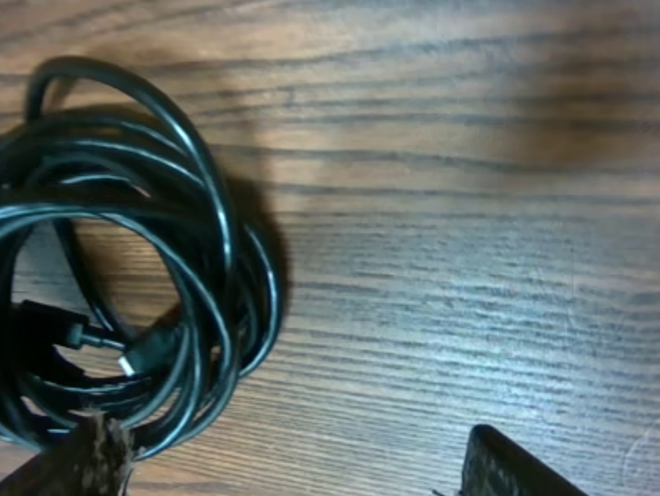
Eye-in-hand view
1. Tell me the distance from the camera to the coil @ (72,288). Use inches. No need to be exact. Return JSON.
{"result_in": 7}
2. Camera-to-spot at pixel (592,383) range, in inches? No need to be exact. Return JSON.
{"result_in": 6}
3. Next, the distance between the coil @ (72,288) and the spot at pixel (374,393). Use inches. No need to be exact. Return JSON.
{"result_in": 4}
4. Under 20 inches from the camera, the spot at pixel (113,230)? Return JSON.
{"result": true}
